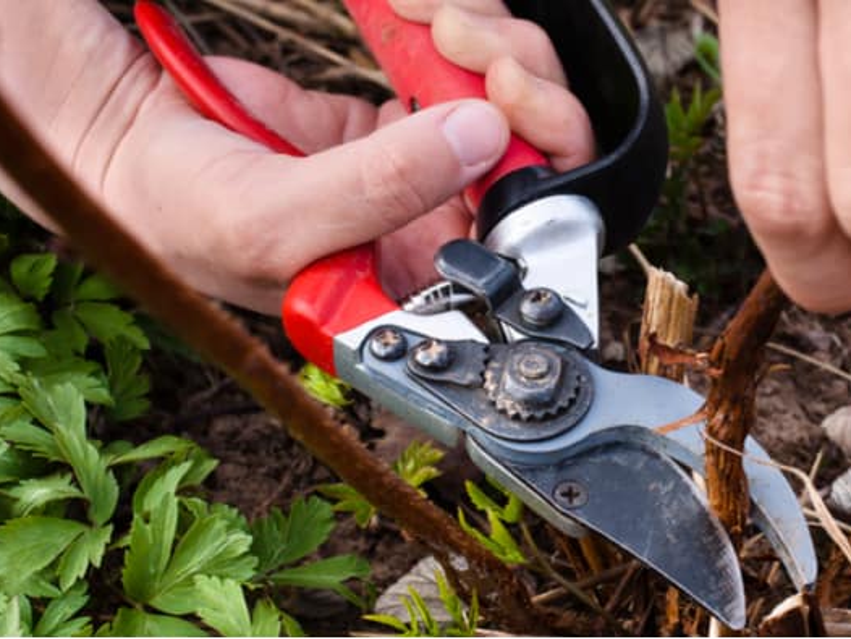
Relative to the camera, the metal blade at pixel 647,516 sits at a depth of 0.40 m.
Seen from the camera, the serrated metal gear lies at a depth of 0.42 m.
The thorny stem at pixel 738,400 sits 0.36 m from the camera.
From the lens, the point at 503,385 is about 0.42 m away.
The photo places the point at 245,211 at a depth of 0.45 m.
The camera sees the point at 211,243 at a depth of 0.46 m.
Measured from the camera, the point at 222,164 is 0.47 m away.
